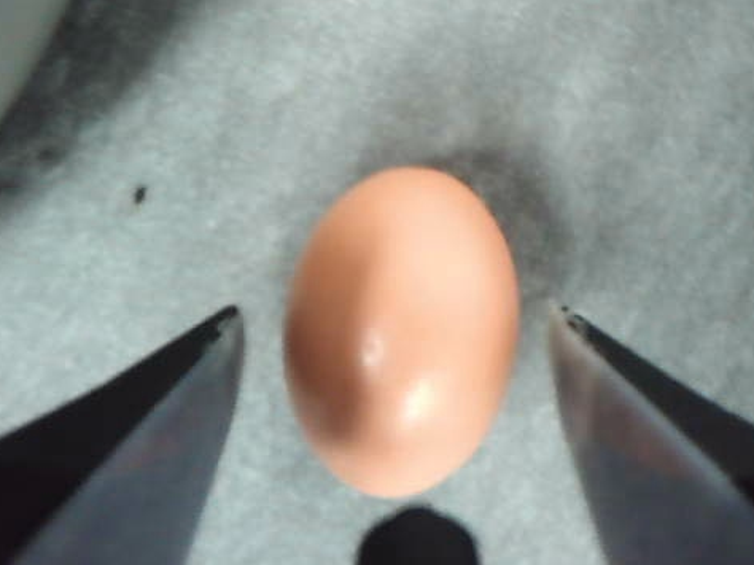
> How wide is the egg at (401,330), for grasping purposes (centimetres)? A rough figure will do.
Looks like 4 cm.
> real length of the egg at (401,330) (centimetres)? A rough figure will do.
Best guess, 6 cm.
